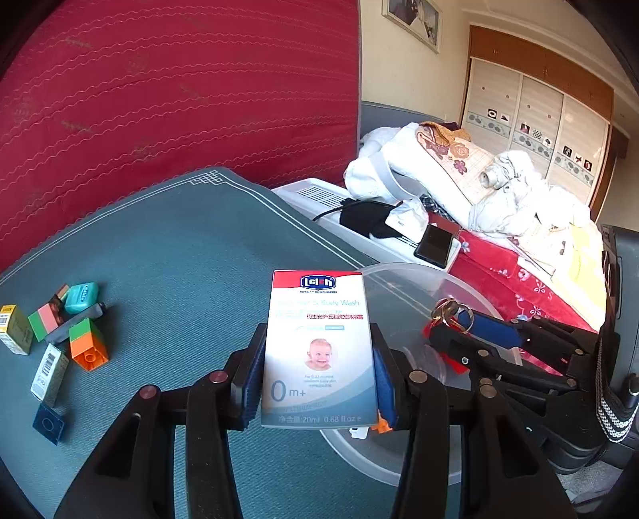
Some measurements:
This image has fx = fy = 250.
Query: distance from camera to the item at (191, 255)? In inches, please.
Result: 11.5 in
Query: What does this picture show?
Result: A black robot gripper holds a boxed baby body wash over a clear plastic container on a teal surface, with small colourful blocks to the left and a pile of cloth in the background.
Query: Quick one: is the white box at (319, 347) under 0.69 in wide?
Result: no
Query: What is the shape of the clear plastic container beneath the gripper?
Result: Round
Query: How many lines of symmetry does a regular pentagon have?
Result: Five
